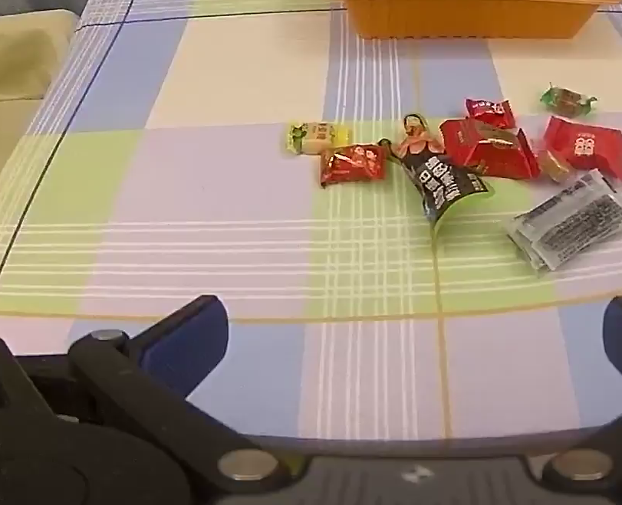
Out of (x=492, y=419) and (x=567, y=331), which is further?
(x=567, y=331)

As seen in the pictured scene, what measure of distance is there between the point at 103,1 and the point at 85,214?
32.9 cm

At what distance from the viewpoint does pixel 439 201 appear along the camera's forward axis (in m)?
0.34

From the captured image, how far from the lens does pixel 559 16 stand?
0.45 meters

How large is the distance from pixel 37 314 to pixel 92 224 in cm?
7.8

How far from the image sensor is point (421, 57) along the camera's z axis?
1.557ft

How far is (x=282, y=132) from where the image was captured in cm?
42.8

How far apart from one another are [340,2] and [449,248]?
1.051ft

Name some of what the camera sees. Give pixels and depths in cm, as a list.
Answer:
- checked pastel tablecloth table [248,230]: 37.4 cm

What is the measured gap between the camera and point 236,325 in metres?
0.33

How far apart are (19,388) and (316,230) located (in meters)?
0.30

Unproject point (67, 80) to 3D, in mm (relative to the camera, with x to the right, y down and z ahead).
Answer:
(-239, -153, 498)

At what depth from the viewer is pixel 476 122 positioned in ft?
1.22

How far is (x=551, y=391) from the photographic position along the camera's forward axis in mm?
285

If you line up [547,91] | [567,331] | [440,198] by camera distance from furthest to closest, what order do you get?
[547,91]
[440,198]
[567,331]

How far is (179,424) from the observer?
0.07 m

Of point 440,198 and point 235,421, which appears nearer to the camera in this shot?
point 235,421

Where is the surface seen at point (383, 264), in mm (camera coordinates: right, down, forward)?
(44, 8, 348)
